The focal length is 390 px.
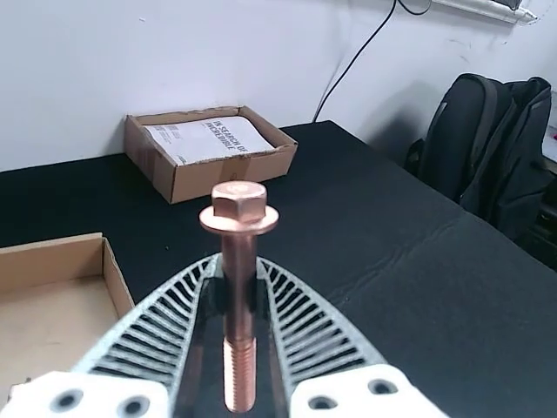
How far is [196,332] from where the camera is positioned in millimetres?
97

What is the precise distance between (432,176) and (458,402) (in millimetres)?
695

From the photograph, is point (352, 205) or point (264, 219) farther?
point (352, 205)

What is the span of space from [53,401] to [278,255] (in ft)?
1.187

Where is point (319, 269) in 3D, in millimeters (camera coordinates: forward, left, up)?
(429, -53, -72)

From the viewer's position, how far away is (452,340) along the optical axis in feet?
1.344

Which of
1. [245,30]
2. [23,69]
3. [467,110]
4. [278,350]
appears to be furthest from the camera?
[467,110]

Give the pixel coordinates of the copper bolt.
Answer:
(236, 295)

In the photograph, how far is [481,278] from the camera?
51.8 cm

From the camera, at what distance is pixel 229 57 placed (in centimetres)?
50.2

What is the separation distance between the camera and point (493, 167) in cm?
106.1

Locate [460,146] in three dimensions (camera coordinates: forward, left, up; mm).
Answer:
(918, -438, 130)

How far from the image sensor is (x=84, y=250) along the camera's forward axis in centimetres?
30.4

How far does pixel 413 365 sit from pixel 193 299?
0.328 metres

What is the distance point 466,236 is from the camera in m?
0.597

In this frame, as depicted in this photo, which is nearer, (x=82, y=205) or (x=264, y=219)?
(x=264, y=219)

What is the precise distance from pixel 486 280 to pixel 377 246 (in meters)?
0.156

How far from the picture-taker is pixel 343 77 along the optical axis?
686mm
